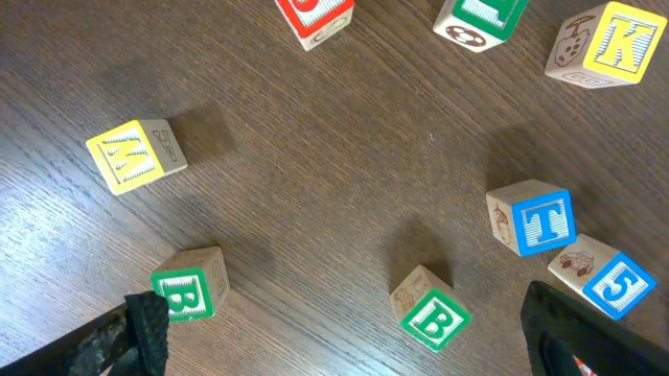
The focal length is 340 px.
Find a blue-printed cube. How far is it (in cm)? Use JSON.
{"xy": [530, 213], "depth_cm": 17.5}
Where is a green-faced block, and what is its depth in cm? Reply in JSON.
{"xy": [189, 280], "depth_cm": 18.2}
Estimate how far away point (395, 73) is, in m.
0.191
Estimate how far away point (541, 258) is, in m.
0.213
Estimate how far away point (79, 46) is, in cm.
18.7
